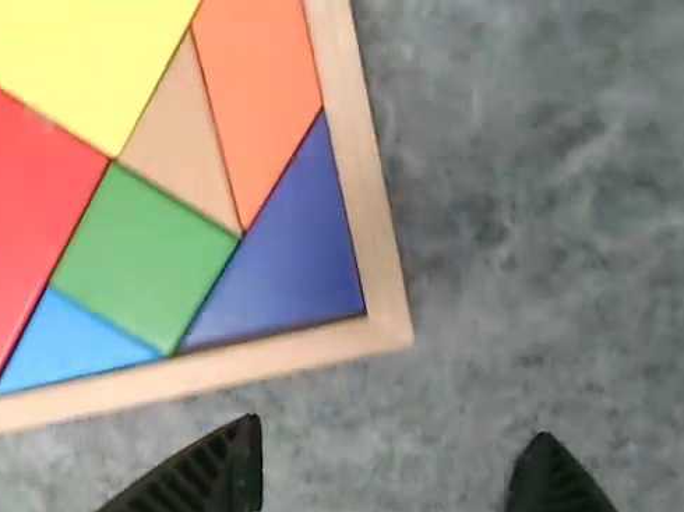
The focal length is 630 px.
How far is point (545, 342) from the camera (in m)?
0.173
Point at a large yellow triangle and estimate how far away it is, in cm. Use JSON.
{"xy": [55, 57], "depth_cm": 16.0}
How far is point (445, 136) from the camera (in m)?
0.163
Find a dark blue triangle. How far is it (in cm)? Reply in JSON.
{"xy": [285, 265], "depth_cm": 16.9}
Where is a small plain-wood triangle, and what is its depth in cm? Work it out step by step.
Location: (182, 147)
Endpoints: (120, 154), (215, 131)
Span in pixels = sqrt((215 - 120)**2 + (154 - 131)**2) = 98 px
Actual span ~ 2.6 cm
Depth = focal length * actual span / span in pixels = 630 * 2.6 / 98 = 16.7 cm
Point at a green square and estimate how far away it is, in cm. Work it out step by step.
Location: (141, 257)
Endpoints: (79, 224), (203, 298)
Span in pixels = sqrt((203 - 79)**2 + (298 - 224)**2) = 144 px
Actual span ~ 3.8 cm
Depth = focal length * actual span / span in pixels = 630 * 3.8 / 144 = 16.6 cm
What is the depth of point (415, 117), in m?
0.162
